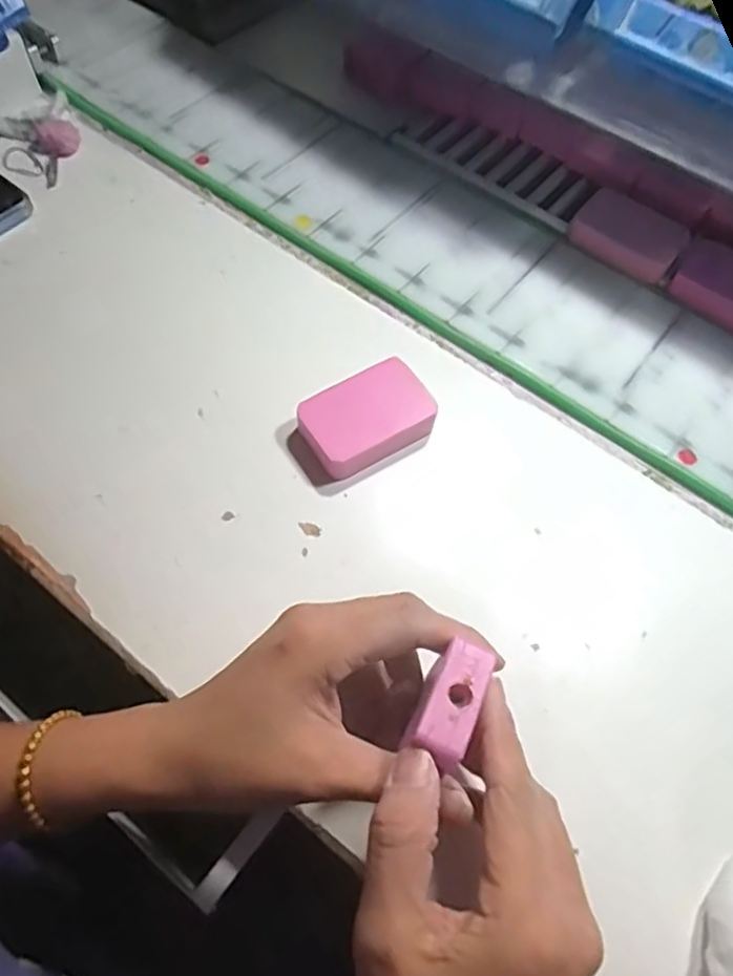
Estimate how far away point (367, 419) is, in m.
0.37
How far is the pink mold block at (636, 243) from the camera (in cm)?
45.8
